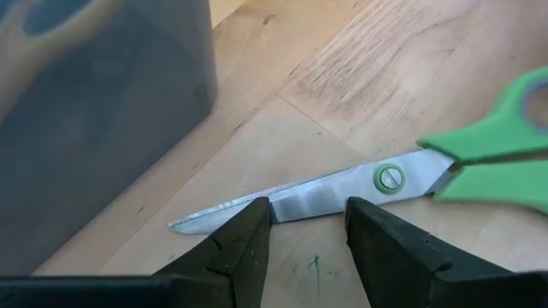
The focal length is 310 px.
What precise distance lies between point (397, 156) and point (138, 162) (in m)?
0.090

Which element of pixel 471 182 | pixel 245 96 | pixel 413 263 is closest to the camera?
pixel 413 263

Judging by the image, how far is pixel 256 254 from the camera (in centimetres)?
7.8

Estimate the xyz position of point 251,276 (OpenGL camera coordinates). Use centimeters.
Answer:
(-0.5, -2.9, -7.3)

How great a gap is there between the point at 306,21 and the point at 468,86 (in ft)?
0.247

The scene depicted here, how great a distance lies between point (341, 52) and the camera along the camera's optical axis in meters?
0.134

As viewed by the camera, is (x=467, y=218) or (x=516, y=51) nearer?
(x=467, y=218)

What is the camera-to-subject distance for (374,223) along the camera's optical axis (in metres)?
0.082

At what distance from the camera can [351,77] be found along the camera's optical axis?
13.0 centimetres

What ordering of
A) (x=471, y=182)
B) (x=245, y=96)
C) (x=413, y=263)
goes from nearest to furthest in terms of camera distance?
(x=413, y=263) → (x=471, y=182) → (x=245, y=96)

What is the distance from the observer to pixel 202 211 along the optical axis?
108 millimetres

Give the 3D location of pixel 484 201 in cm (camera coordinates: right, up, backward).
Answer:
(6.9, -1.6, -9.9)

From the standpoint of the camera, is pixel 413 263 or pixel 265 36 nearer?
pixel 413 263

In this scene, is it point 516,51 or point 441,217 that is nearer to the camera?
point 441,217

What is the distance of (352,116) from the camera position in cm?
12.3

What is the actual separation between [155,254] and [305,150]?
0.065 meters

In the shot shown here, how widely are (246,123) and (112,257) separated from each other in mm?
68

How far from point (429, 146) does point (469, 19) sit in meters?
0.076

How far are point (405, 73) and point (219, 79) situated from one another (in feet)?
0.260

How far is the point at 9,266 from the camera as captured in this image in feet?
0.314

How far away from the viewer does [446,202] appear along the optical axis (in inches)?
4.18

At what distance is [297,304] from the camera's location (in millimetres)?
99

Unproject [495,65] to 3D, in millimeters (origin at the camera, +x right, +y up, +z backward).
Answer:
(96, 38, -130)
